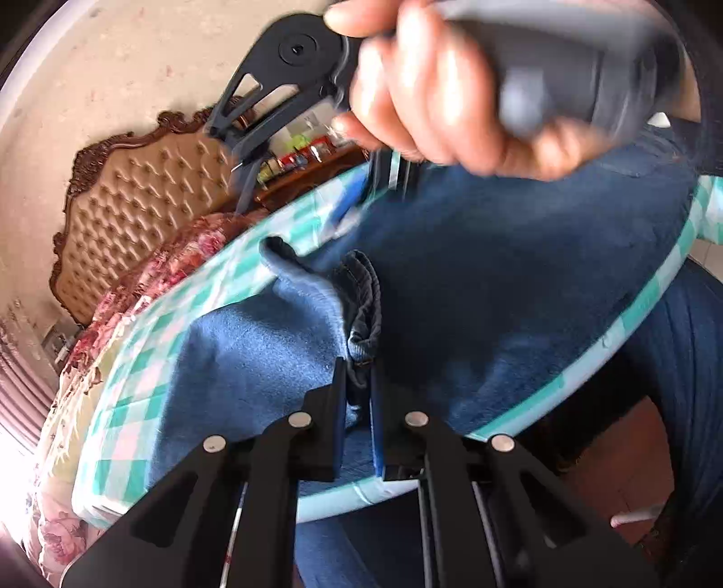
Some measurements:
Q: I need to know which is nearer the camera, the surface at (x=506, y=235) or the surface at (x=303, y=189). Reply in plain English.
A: From the camera's viewpoint, the closer of the surface at (x=506, y=235) and the surface at (x=303, y=189) is the surface at (x=506, y=235).
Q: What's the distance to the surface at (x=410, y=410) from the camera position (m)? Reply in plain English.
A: The scene depth at the surface at (x=410, y=410) is 0.089 m.
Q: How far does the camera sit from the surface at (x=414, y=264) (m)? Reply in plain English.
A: The surface at (x=414, y=264) appears at a camera distance of 0.196 m.
